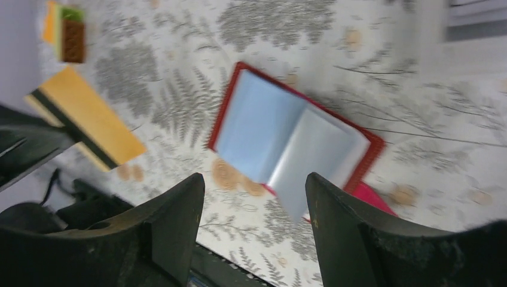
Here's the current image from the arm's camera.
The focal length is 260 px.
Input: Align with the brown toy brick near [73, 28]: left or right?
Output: left
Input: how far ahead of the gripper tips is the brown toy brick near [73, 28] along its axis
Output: ~30.3 cm
